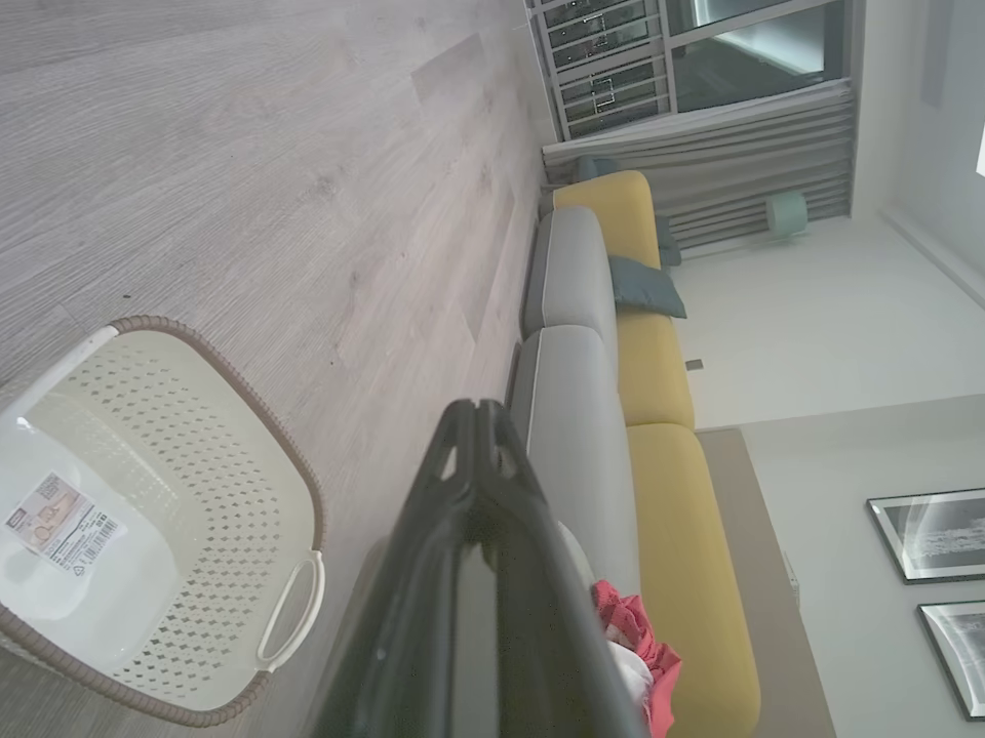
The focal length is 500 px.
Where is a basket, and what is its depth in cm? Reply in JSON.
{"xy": [190, 442], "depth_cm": 49.2}
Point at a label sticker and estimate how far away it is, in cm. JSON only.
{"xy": [60, 523], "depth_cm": 41.8}
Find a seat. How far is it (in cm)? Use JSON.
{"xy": [569, 431], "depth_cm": 155.5}
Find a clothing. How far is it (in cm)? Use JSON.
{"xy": [631, 630], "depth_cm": 72.8}
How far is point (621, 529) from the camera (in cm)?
134.2
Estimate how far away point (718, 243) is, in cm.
437.4
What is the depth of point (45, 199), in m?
0.464
